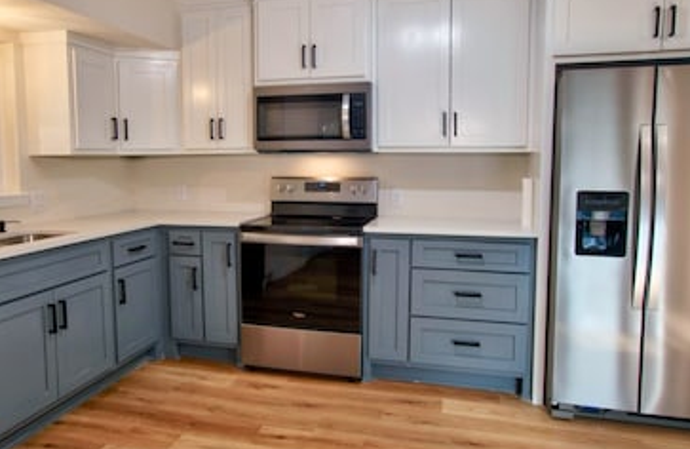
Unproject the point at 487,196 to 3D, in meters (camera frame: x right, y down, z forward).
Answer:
(0.92, -0.19, 3.44)

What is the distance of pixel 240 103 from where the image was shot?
337cm

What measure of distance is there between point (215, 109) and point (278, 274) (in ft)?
4.03

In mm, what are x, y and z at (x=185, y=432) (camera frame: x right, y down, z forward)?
(-790, 1013, 2496)

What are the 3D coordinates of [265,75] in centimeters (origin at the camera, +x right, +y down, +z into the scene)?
(-52, -97, 322)

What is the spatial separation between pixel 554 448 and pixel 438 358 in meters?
0.73

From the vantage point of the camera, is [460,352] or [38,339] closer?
[38,339]

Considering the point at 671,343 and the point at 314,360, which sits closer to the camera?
the point at 671,343

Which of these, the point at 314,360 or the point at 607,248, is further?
the point at 314,360

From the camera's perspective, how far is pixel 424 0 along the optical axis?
10.0ft

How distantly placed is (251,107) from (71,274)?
155 centimetres

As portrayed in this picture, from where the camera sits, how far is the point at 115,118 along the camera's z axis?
3229 millimetres

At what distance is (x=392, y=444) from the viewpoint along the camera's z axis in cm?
248

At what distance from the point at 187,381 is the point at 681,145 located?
9.41ft

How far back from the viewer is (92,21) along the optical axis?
2632 mm

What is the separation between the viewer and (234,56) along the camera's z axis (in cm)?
334

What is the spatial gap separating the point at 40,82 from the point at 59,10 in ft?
2.17

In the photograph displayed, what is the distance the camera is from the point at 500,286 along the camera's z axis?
9.58 feet

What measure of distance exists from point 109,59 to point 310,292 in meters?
1.99

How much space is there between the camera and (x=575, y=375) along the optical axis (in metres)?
2.74

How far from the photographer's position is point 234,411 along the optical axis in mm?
2718
